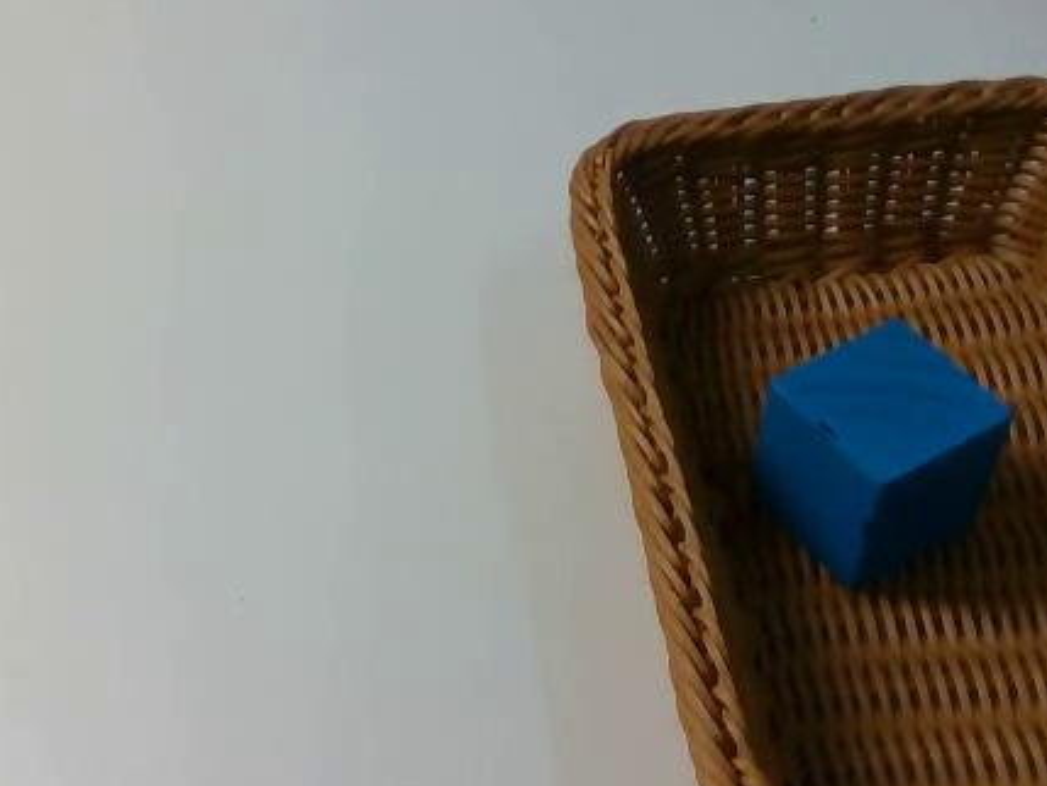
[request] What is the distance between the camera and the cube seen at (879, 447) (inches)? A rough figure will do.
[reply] 17 in
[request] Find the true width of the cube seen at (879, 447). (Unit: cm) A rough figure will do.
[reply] 7 cm
